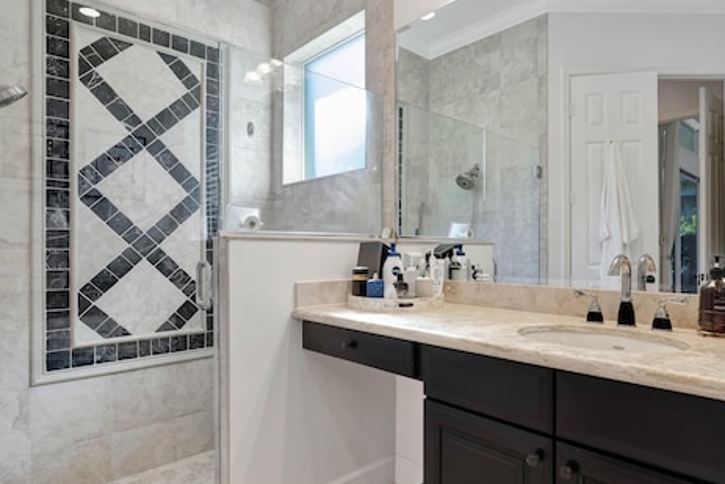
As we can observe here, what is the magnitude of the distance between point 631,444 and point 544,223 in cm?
91

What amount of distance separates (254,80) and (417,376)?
1.38 m

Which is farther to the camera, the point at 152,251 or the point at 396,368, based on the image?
the point at 152,251

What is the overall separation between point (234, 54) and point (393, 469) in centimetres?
192

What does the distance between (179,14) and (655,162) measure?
2.38 meters

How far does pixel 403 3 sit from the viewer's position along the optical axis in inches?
83.7

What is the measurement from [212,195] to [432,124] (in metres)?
0.97

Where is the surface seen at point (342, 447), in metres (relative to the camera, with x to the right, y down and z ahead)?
(-0.08, 0.87, 1.94)

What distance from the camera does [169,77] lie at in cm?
205

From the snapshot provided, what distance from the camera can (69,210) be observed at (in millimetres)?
1954

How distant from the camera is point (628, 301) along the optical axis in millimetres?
1285

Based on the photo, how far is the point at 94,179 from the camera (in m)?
2.01

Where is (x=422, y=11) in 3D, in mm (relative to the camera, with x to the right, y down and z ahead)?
(267, -1006, 2043)

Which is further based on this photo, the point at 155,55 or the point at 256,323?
the point at 155,55

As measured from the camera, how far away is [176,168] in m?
2.03

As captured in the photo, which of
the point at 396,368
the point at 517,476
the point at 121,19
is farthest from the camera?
the point at 121,19

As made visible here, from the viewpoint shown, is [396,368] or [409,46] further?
[409,46]

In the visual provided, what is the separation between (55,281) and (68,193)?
13.9 inches

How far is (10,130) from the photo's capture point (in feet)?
5.96

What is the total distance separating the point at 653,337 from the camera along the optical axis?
1.15 meters

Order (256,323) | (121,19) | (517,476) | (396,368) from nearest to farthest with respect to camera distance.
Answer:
(517,476) < (396,368) < (256,323) < (121,19)

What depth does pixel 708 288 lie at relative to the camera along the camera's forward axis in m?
1.11

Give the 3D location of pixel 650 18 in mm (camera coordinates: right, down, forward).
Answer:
(874, -677, 1350)
